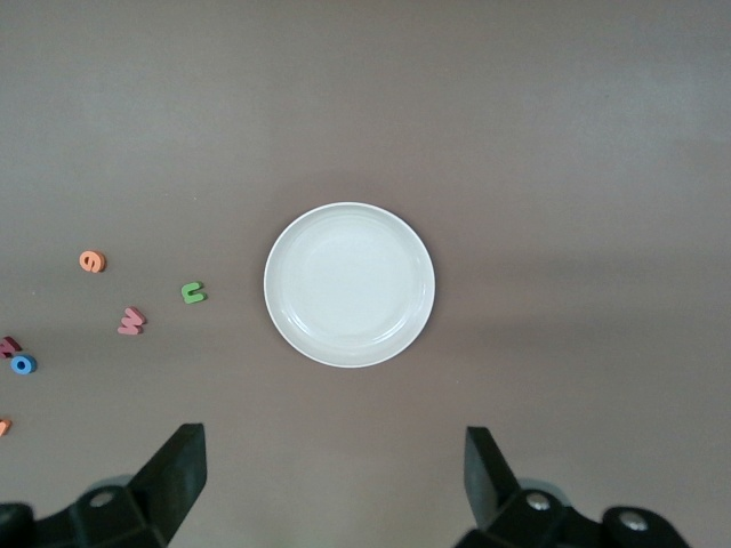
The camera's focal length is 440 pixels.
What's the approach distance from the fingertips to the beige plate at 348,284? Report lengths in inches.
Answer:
15 inches
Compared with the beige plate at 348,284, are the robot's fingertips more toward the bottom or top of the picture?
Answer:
bottom
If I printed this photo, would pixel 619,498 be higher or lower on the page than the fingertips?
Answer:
lower
